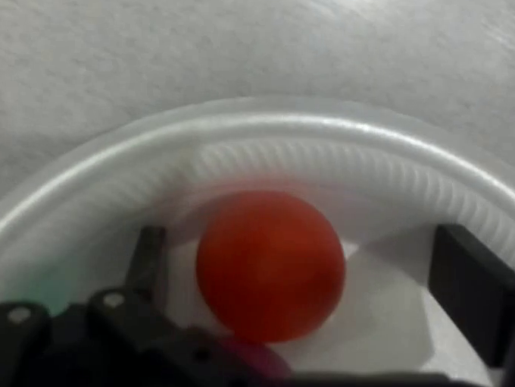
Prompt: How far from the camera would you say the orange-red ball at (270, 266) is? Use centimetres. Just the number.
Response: 14.8

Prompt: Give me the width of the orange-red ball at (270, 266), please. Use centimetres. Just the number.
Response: 4.3

